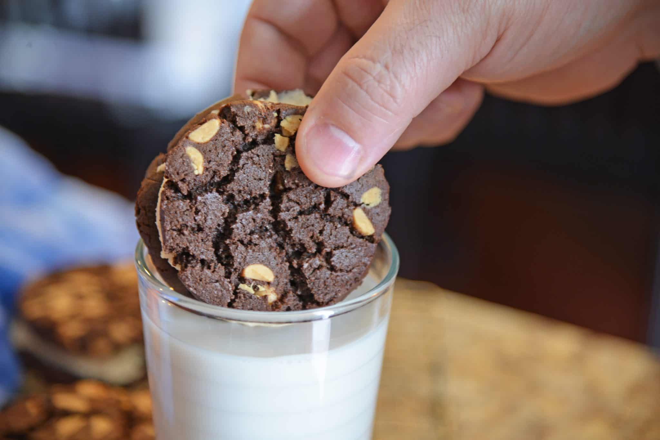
(1) Need to know if the chocolate cookie located at [263, 212] is further from the camera than the blurred cookie in background located at [81, 326].
A: No B: Yes
Solution: A
(2) What's the extra depth of the spot at pixel [11, 259] beyond the spot at pixel [344, 83]?
A: 20.9 centimetres B: 30.8 centimetres C: 66.6 centimetres D: 45.3 centimetres
Solution: A
(3) How far does the spot at pixel [294, 241] lie from the point of view of this shot?
A: 27.3 centimetres B: 45.8 centimetres C: 76.6 centimetres D: 16.3 centimetres
Solution: A
